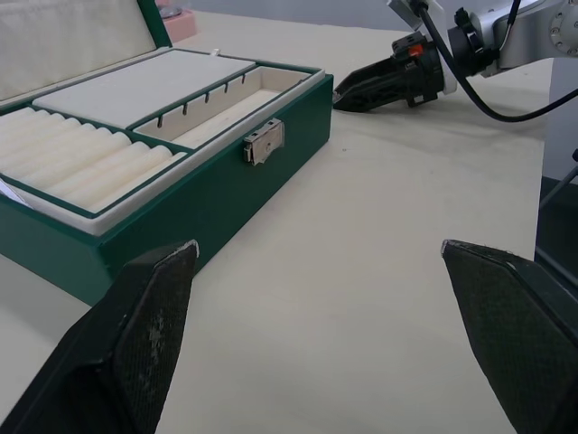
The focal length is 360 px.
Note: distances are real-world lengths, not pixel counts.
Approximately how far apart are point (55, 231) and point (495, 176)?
279 mm

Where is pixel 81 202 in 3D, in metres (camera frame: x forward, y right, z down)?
(0.154, -0.090, -0.005)

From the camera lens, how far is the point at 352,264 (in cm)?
20.0

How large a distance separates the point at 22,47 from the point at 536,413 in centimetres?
35.3

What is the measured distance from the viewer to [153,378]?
0.223 feet

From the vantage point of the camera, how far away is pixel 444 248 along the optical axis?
10.2 cm

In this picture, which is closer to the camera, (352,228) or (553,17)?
(352,228)

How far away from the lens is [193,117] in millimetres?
245

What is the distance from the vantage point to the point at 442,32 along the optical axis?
0.297m

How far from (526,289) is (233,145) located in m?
0.152

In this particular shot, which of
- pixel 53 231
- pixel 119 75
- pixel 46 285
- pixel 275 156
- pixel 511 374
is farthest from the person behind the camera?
pixel 119 75

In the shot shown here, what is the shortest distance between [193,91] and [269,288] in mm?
152

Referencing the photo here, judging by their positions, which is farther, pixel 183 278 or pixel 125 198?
pixel 125 198

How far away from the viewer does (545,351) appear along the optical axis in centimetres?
6.2

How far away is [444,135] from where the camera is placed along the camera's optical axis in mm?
317

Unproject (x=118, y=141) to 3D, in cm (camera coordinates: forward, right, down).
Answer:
(20.1, -9.7, -4.1)

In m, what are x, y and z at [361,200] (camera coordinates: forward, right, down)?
(0.248, 0.050, -0.010)

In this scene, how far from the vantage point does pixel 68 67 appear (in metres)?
0.290

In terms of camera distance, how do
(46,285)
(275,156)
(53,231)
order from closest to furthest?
(53,231), (46,285), (275,156)

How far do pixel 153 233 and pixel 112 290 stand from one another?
0.293 feet

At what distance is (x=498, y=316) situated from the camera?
2.93 inches

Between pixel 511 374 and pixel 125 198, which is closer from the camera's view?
pixel 511 374

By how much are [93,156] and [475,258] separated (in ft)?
0.610
